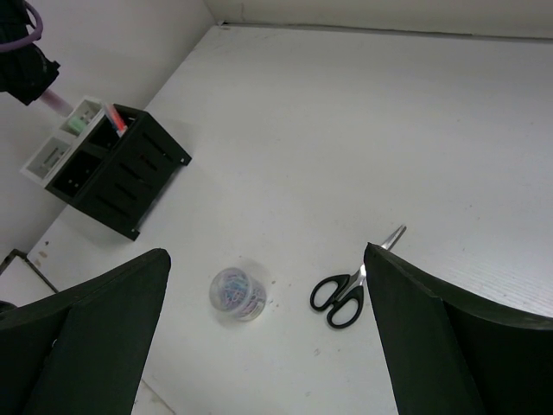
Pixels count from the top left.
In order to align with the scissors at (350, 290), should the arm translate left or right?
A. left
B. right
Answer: B. right
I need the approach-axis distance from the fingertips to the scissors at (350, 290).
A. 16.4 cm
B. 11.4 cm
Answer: B. 11.4 cm
